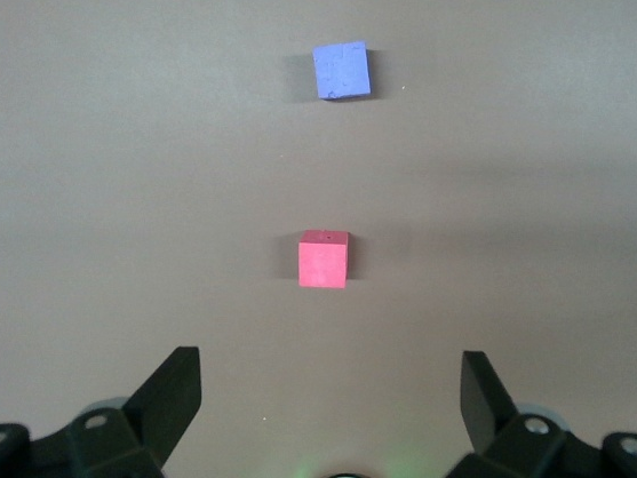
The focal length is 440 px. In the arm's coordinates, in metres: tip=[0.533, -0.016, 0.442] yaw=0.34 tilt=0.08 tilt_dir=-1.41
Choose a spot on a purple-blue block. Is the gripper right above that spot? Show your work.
Purple-blue block: at (341, 63)
Where the gripper would land: (356, 199)
Error right in the image ≈ -0.011 m
Error up in the image ≈ 0.169 m
Image right, in the arm's axes = (cos(yaw), sin(yaw)) = (cos(0.34), sin(0.34)) = (0.943, 0.333)
Image up, in the arm's axes = (-sin(yaw), cos(yaw)) = (-0.333, 0.943)
Move = error right × image right + error up × image up = -0.011 × (0.943, 0.333) + 0.169 × (-0.333, 0.943) = (-0.067, 0.156) m
New position = tip + move = (0.533, -0.016) + (-0.067, 0.156) = (0.466, 0.140) m
Length of the move = √((-0.067)² + 0.156²) = 0.170 m
Lined up (within 0.02 m)? 0.170 ≥ 0.02, so no
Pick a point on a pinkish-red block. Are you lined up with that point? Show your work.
Pinkish-red block: at (324, 248)
Where the gripper would land: (356, 199)
Error right in the image ≈ -0.041 m
Error up in the image ≈ -0.055 m
Image right, in the arm's axes = (cos(yaw), sin(yaw)) = (cos(0.34), sin(0.34)) = (0.943, 0.333)
Image up, in the arm's axes = (-sin(yaw), cos(yaw)) = (-0.333, 0.943)
Move = error right × image right + error up × image up = -0.041 × (0.943, 0.333) + (-0.055) × (-0.333, 0.943) = (-0.020, -0.066) m
New position = tip + move = (0.533, -0.016) + (-0.020, -0.066) = (0.513, -0.082) m
Length of the move = √((-0.020)² + (-0.066)²) = 0.069 m
Lined up (within 0.02 m)? 0.069 ≥ 0.02, so no
